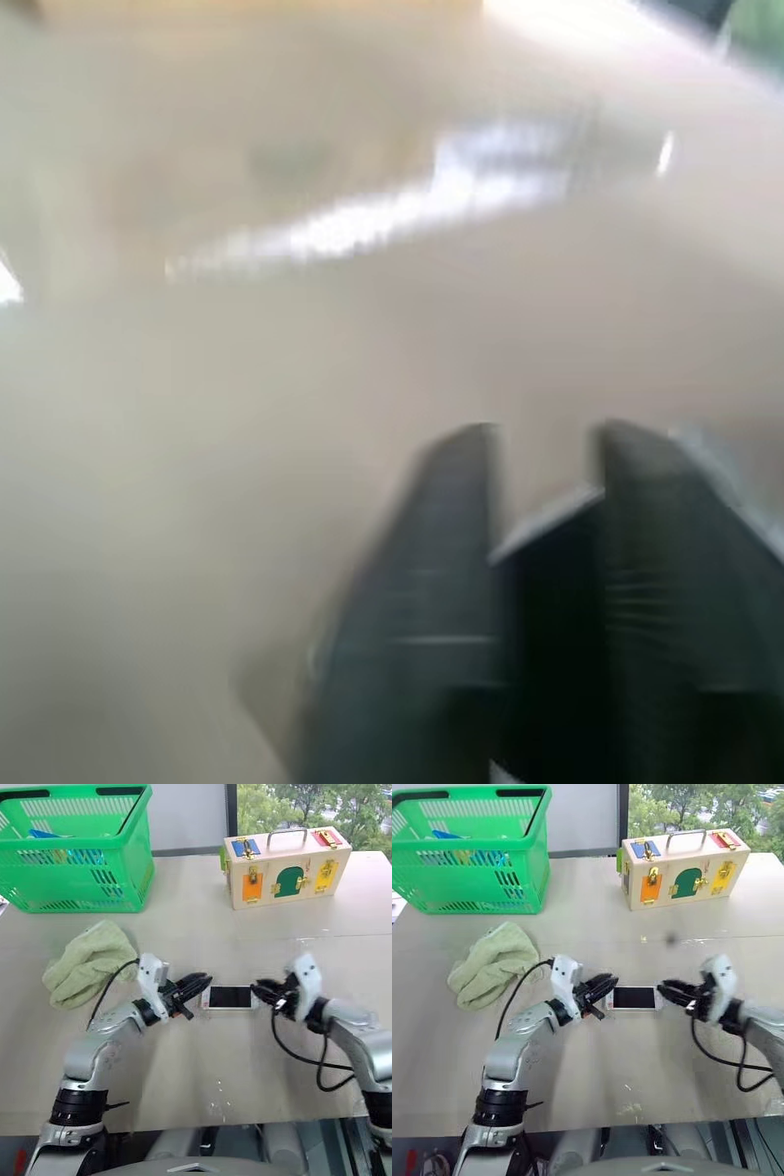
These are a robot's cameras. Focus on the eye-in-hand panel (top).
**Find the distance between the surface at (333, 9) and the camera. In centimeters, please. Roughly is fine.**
The surface at (333, 9) is at a depth of 38 centimeters.

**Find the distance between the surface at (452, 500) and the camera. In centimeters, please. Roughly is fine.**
The surface at (452, 500) is at a depth of 8 centimeters.

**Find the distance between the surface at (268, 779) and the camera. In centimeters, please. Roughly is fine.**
The surface at (268, 779) is at a depth of 12 centimeters.

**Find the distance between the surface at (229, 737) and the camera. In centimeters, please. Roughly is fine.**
The surface at (229, 737) is at a depth of 12 centimeters.

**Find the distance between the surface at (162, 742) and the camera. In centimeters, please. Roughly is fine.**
The surface at (162, 742) is at a depth of 12 centimeters.

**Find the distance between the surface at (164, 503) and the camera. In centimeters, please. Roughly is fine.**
The surface at (164, 503) is at a depth of 15 centimeters.

